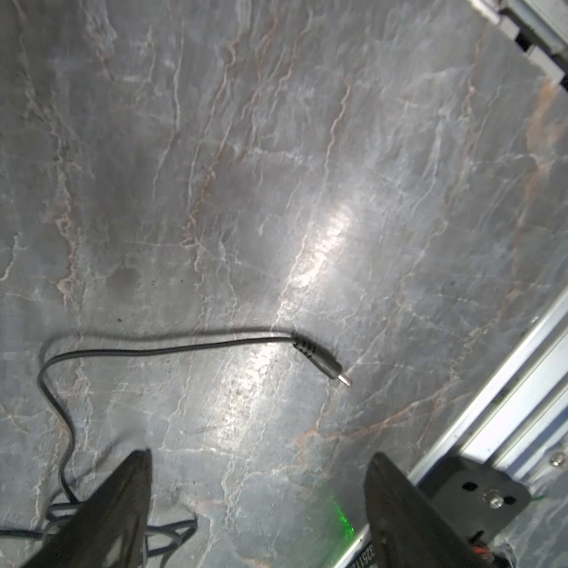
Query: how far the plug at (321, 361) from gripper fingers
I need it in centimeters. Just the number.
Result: 7
